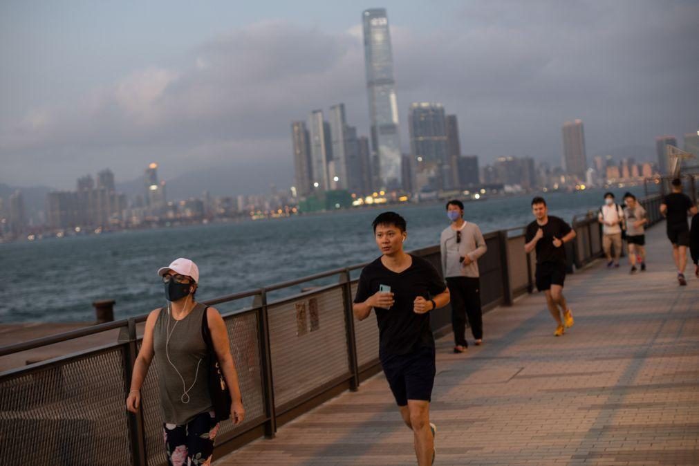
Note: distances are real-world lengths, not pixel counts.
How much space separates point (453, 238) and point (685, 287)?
6.36 m

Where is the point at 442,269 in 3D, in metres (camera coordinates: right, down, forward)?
(1.38, 0.54, 13.58)

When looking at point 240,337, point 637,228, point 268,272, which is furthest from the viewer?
point 268,272

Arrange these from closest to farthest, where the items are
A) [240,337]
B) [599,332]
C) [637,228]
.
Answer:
[240,337] < [599,332] < [637,228]

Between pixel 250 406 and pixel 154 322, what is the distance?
276 centimetres

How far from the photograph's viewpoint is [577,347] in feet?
37.2

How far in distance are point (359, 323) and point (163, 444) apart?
156 inches

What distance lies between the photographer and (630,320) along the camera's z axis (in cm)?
1306

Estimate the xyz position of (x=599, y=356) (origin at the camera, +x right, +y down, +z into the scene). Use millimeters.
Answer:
(2909, 1438, 10586)

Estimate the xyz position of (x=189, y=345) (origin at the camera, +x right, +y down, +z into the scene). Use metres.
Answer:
(-0.92, 0.65, 5.22)

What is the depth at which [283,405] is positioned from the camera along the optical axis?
335 inches

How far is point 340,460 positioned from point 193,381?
2368 millimetres

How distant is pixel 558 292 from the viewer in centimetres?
1207

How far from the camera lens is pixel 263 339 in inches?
321

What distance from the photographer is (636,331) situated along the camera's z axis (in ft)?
39.5

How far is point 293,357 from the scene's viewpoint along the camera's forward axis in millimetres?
8734

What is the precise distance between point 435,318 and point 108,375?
743 cm

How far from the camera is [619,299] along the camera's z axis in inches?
612

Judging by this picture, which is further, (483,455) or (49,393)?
(483,455)

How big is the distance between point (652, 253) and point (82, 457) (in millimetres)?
20990

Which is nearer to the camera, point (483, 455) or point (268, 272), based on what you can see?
point (483, 455)

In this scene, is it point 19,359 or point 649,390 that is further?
point 19,359

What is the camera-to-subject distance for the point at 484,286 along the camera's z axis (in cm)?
1521
